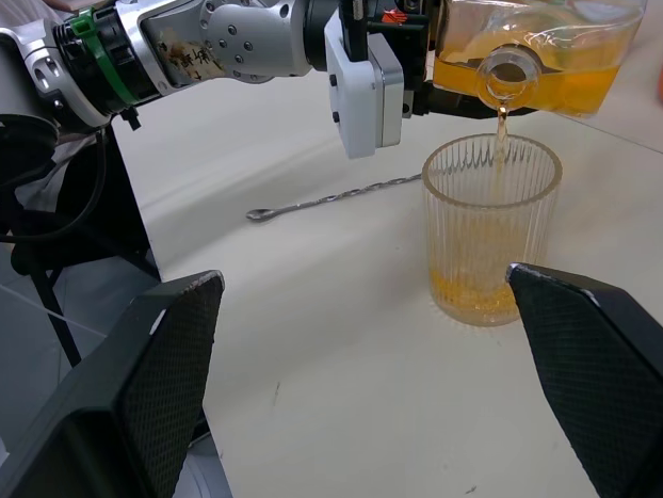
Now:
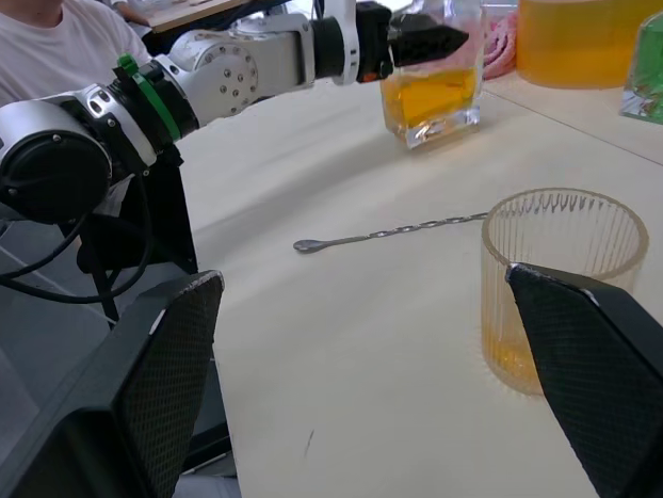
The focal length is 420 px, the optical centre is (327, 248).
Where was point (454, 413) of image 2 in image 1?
[409, 348]
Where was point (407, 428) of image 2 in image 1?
[368, 366]
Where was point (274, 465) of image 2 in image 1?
[245, 415]
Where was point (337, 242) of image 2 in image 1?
[288, 209]
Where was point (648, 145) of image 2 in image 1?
hidden
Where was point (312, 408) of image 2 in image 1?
[277, 361]
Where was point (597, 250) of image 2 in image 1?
[523, 187]
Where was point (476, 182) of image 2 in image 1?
[417, 146]
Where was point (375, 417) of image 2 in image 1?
[337, 361]
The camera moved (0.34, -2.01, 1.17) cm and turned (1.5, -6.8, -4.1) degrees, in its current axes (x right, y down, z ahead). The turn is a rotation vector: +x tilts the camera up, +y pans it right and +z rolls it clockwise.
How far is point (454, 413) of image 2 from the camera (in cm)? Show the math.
Match in image 1: (409, 348)
Lens distortion: small
With the camera's turn undone = (409, 348) rotated by (-1.5, 6.8, 4.1) degrees = (455, 371)
Disparity in y = 371 − 413 = -42 px
Pixels from centre = 371 − 248 = 123 px
Depth = (focal length × move down − pixels from centre × move ahead) / disparity = (420 × (-2.01) − 123 × 1.17) / (-42) = (-844.2 − 143.91) / (-42) = -988.11 / (-42) = 23.5 cm
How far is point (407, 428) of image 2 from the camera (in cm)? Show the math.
Match in image 1: (368, 366)
Lens distortion: small
With the camera's turn undone = (368, 366) rotated by (-1.5, 6.8, 4.1) degrees = (410, 385)
Disparity in y = 385 − 428 = -43 px
Pixels from centre = 385 − 248 = 137 px
Depth = (focal length × move down − pixels from centre × move ahead) / disparity = (420 × (-2.01) − 137 × 1.17) / (-43) = (-844.2 − 160.29) / (-43) = -1004.49 / (-43) = 23.4 cm
